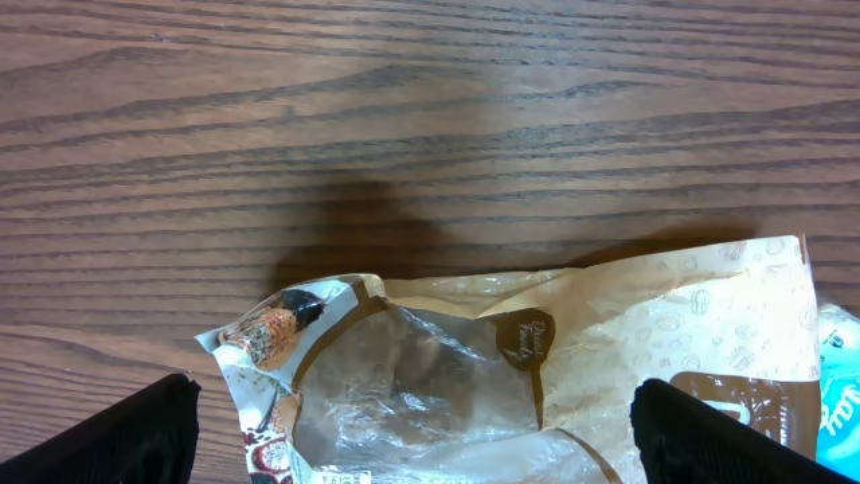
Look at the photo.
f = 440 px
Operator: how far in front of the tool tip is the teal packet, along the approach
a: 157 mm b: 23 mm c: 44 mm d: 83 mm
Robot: c
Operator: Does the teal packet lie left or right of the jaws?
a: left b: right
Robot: b
